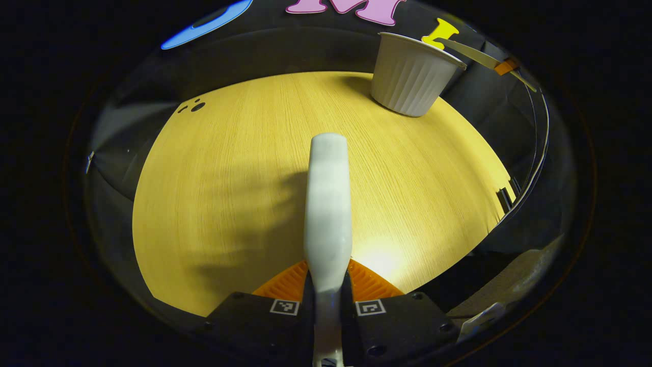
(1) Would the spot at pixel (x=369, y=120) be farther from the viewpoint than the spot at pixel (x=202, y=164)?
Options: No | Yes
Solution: Yes
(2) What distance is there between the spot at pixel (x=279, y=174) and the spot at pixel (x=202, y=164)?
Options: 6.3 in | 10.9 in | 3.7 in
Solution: 6.3 in
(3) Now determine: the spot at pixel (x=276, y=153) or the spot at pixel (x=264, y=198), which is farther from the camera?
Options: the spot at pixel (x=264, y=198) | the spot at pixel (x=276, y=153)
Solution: the spot at pixel (x=276, y=153)
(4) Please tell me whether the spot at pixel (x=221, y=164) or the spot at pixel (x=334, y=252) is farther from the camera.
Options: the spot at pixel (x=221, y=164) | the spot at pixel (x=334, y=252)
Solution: the spot at pixel (x=221, y=164)
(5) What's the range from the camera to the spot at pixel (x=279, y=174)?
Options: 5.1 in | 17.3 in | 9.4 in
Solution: 9.4 in
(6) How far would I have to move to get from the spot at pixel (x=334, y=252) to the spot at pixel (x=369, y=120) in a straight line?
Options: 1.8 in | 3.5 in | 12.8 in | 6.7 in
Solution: 12.8 in
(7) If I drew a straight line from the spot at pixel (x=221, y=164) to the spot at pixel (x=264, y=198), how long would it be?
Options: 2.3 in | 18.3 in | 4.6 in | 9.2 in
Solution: 4.6 in
